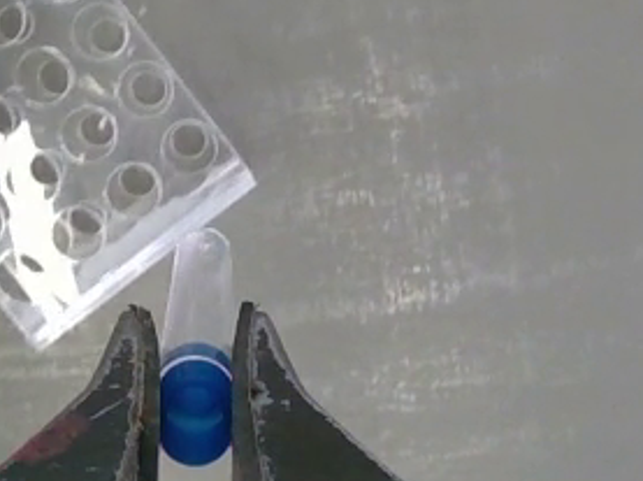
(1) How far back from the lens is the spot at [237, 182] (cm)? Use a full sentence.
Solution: From the viewpoint of this photo, the spot at [237, 182] is 27.5 centimeters away.
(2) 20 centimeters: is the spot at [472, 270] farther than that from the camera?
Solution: Yep
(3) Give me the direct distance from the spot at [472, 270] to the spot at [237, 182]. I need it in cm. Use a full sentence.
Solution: The real-world distance between the spot at [472, 270] and the spot at [237, 182] is approximately 7.9 centimeters.
